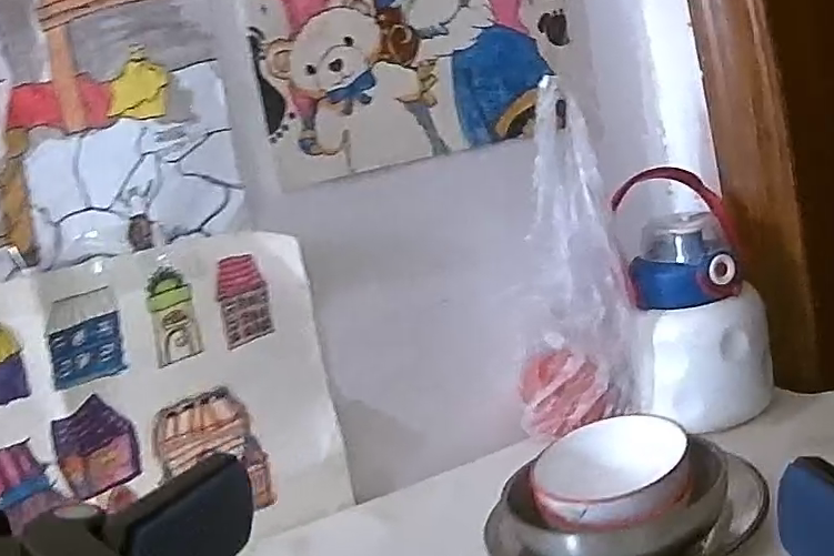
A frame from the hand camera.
[request] Tell me how far it is between the steel bowl seen at [644, 547] and the white ceramic bowl seen at [619, 472]. (Unit: centimetres) A rough figure will do. Leave out the unit.
[reply] 5
[request] I want to know how far the plate seen at [749, 497] is from the camera. (Unit: centimetres) A rough figure will do. Leave out the unit.
[reply] 44
[request] How wide is the white ceramic bowl seen at [619, 472], so I know how far to open the claw? (Unit: centimetres) A rough figure will do. Leave out the unit.
[reply] 8
[request] Please tell me the depth of the white ceramic bowl seen at [619, 472] as seen from the camera. (Unit: centimetres) A rough figure will do. Leave out the unit.
[reply] 43
